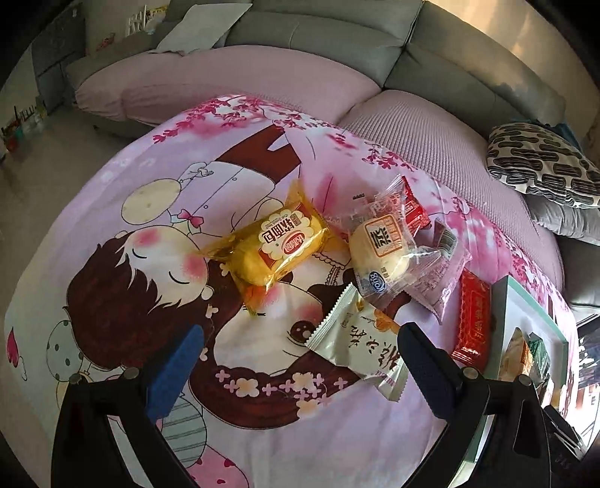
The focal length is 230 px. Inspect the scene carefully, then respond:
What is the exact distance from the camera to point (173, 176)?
0.700 ft

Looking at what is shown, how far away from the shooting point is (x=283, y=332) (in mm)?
175

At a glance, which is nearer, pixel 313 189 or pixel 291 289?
pixel 291 289

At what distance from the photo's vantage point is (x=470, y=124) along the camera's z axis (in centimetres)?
56.1

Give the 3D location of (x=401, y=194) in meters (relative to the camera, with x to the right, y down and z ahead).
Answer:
(0.093, -0.058, 0.189)

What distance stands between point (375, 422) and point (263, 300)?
141mm

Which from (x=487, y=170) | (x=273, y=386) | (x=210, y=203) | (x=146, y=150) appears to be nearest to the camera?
(x=273, y=386)

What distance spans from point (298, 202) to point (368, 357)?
0.428 ft

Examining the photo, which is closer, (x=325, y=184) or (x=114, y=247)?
(x=114, y=247)

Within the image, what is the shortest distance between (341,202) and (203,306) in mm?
173

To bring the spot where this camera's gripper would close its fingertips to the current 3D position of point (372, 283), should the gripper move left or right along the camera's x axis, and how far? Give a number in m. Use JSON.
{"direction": "right", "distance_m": 0.061}

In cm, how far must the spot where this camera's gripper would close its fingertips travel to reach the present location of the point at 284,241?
5.6

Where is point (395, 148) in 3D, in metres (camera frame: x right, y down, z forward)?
(0.174, -0.197, 0.357)

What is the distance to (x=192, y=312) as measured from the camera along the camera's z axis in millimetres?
168

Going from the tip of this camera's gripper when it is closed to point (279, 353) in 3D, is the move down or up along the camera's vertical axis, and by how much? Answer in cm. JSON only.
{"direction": "down", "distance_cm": 3.8}

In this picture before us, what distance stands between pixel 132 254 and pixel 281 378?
168 millimetres

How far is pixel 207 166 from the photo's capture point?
0.227 metres

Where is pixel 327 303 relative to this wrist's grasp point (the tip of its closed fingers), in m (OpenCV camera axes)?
(0.024, 0.004, 0.061)

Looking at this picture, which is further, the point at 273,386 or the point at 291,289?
the point at 291,289

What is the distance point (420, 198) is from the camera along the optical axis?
0.901ft

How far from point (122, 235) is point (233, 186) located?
4.88 inches

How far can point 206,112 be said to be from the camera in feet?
0.936

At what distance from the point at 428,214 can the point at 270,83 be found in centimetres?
46.2

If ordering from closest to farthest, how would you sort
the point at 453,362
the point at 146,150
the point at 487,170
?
the point at 453,362 → the point at 146,150 → the point at 487,170

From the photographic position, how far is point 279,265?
0.156 m

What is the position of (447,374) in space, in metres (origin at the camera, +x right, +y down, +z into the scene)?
(0.054, 0.042, 0.063)

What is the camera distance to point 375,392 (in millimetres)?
159
